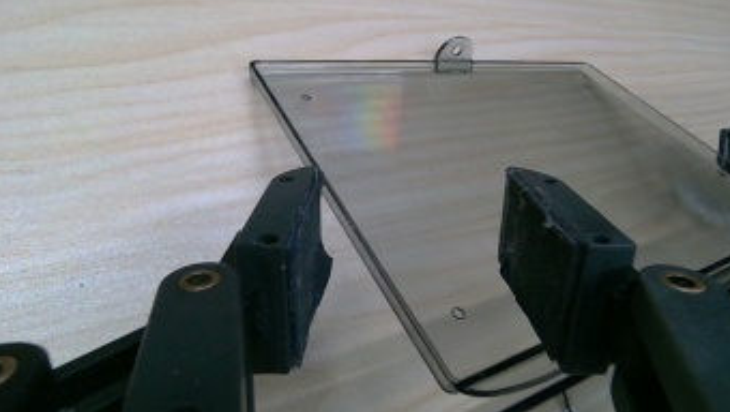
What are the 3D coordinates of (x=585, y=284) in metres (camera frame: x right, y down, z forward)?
(0.035, 0.013, 0.073)

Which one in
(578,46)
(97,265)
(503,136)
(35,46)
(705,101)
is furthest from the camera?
(705,101)

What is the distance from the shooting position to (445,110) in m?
0.190

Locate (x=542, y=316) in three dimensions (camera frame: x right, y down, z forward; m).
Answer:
(0.033, 0.021, 0.086)

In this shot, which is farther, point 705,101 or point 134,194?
point 705,101

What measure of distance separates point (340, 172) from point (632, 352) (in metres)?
0.104

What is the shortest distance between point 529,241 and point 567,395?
8.0cm

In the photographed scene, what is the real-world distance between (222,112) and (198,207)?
0.035 m

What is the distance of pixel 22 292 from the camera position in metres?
0.106

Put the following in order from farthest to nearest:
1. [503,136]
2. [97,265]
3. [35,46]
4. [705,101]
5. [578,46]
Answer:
[705,101]
[578,46]
[503,136]
[35,46]
[97,265]

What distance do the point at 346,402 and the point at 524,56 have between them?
7.52 inches

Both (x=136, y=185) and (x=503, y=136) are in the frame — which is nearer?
(x=136, y=185)

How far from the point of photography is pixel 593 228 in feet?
0.248

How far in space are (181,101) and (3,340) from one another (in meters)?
0.078

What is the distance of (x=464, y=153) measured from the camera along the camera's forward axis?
182 millimetres

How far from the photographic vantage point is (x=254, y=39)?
170mm

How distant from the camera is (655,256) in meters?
0.194

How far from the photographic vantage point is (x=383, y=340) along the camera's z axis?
13.2 cm

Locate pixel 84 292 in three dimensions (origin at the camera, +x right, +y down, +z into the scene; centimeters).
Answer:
(-6.5, 2.0, 11.1)

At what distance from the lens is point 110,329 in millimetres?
109

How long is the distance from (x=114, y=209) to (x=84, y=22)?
0.220 ft

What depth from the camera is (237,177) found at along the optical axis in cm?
14.0

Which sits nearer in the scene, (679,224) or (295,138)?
(295,138)
